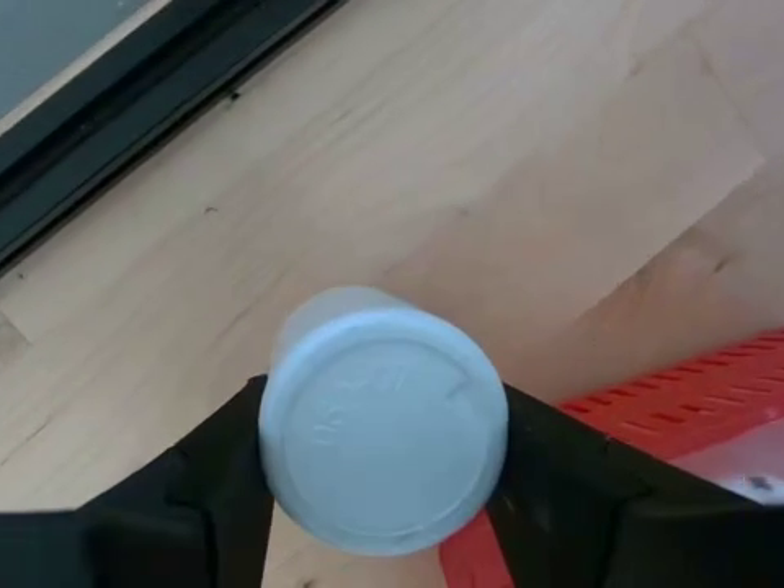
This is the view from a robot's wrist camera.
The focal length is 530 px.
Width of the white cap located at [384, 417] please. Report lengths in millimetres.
Around 39 mm.

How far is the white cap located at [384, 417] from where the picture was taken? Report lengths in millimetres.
Around 80 mm.

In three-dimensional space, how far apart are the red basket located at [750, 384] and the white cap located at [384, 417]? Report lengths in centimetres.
Around 10.6 cm.

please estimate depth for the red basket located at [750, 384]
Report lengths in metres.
Around 0.128 m.

